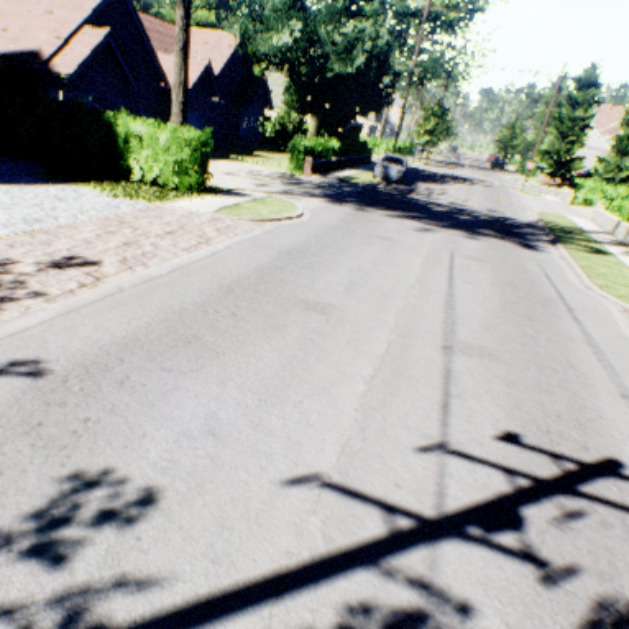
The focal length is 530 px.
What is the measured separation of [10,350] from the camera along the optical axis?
20.1ft

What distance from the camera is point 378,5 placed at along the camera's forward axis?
37.9 meters

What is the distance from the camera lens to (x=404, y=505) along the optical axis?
5028mm

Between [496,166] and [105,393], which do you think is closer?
[105,393]

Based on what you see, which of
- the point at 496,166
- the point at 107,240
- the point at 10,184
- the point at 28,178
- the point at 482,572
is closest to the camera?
the point at 482,572

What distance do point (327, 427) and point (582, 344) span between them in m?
6.79

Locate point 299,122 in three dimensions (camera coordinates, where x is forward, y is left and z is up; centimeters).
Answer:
(4628, 148, 1674)

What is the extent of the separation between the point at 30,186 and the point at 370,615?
15.6 m

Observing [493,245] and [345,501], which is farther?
[493,245]

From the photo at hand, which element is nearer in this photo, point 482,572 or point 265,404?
point 482,572

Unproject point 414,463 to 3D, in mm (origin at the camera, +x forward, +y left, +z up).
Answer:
(5693, -1041, -1593)

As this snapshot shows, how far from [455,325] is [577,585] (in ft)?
19.9

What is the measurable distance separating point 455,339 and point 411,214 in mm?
14380

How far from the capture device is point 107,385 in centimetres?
587

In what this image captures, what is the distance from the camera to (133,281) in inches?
360

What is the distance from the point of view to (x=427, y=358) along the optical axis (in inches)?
334

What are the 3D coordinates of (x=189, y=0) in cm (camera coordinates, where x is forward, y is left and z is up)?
(1697, 411, 1019)

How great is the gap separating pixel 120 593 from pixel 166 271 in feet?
23.7

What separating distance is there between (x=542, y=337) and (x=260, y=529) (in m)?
7.96

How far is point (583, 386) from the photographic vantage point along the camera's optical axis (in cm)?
863

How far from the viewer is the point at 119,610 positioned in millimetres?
3368

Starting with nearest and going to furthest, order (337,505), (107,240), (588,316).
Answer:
1. (337,505)
2. (107,240)
3. (588,316)

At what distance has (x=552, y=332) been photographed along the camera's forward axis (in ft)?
35.9
